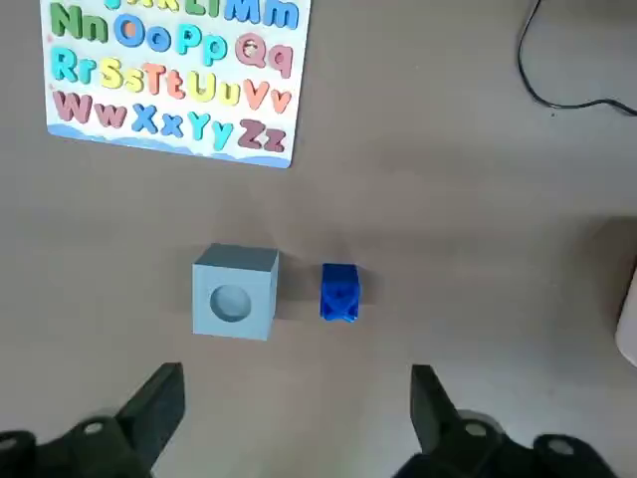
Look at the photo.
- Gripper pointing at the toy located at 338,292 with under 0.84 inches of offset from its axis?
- no
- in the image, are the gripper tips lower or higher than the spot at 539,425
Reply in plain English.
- The gripper tips are higher in the image.
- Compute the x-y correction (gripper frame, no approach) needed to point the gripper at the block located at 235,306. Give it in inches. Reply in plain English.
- The alignment correction needed for the block located at 235,306 in gripper coordinates is 3.9 inches left and 2.5 inches down.
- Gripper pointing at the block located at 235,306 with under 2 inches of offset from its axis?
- no
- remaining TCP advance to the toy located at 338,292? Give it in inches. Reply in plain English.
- Only counting the approach direction, the toy located at 338,292 is forward of the fingertip plane by 11.7 inches.
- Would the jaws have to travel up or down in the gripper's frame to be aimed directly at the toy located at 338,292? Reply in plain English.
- In the gripper's own frame, pointing straight at the toy located at 338,292 requires the gripper to move down.
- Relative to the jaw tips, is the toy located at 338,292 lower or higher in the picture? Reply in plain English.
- The toy located at 338,292 is higher in the picture.
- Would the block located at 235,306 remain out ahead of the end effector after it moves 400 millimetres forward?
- no
